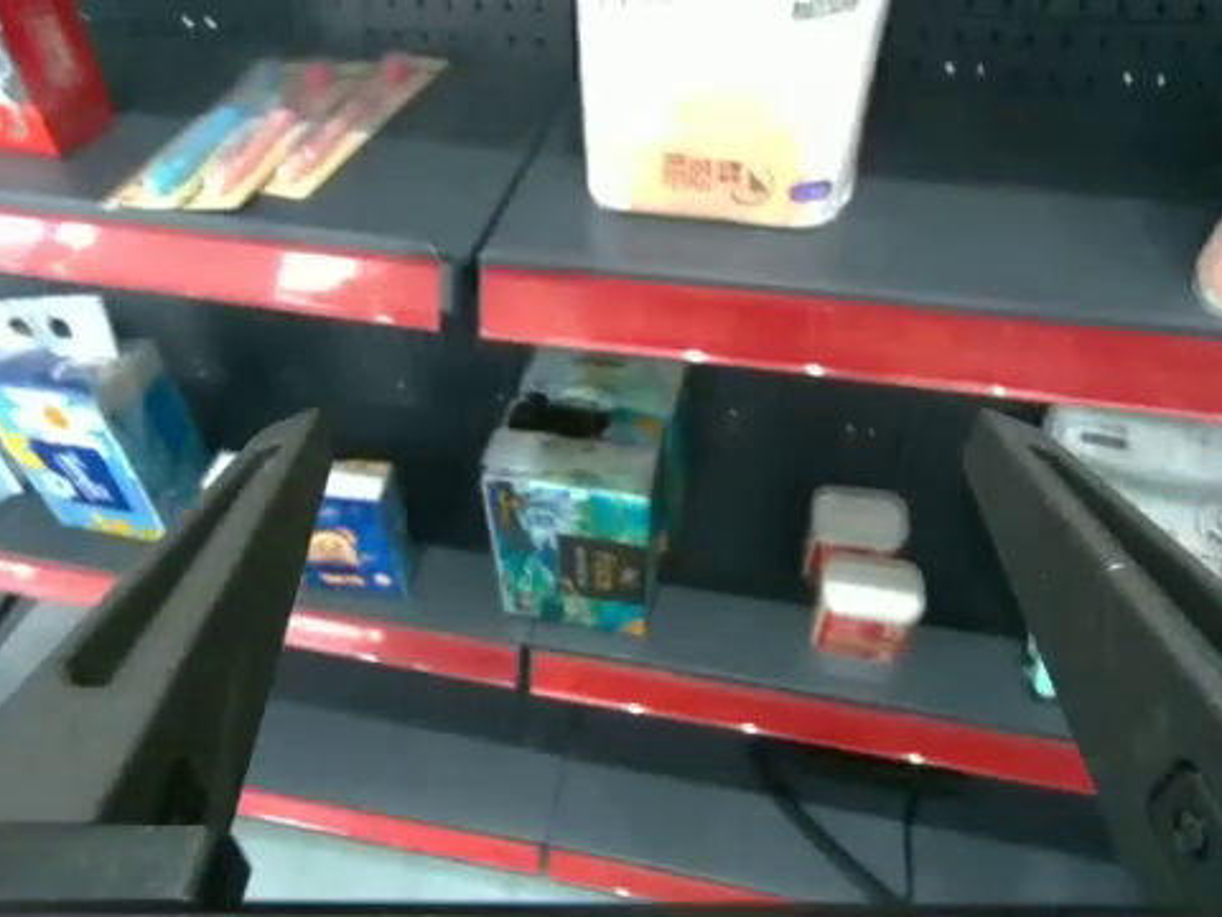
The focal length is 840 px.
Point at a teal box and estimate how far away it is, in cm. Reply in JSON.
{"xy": [90, 421], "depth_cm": 69.5}
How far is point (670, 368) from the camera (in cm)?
70.9
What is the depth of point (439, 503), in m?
0.844
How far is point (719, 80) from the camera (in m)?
0.439
